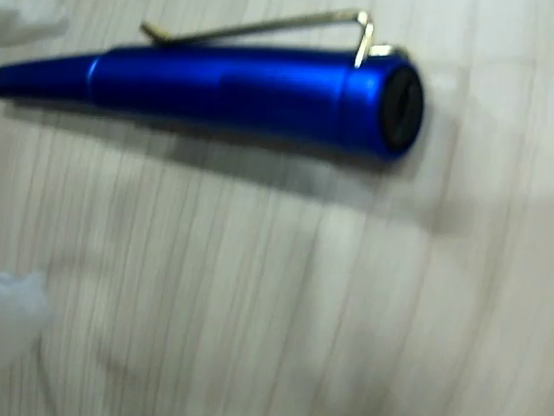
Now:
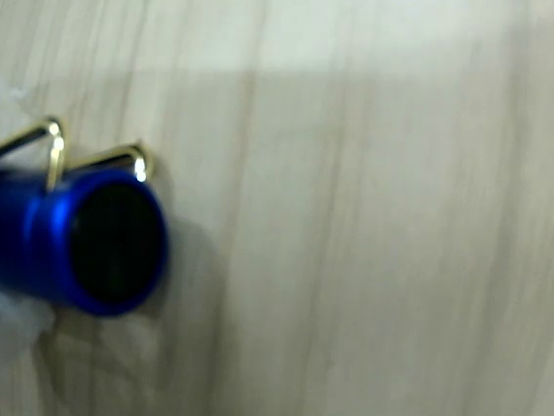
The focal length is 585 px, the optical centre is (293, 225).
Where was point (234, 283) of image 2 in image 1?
[460, 152]
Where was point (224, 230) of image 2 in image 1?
[454, 117]
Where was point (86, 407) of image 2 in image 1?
[298, 269]
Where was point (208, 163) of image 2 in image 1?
[442, 73]
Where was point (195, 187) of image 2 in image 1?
[431, 89]
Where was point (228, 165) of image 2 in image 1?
[458, 75]
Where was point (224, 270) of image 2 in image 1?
[453, 143]
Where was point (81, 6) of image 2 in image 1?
out of view
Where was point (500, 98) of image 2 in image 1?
out of view
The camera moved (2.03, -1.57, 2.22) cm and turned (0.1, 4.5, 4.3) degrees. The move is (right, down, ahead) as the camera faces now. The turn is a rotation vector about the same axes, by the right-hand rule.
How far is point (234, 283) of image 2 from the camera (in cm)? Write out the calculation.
Same point in image 1: (460, 152)
Lens distortion: too large to triangulate
Depth ≈ 5.1 cm
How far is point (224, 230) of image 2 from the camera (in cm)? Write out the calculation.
Same point in image 1: (454, 117)
Lens distortion: too large to triangulate
Depth ≈ 5.2 cm
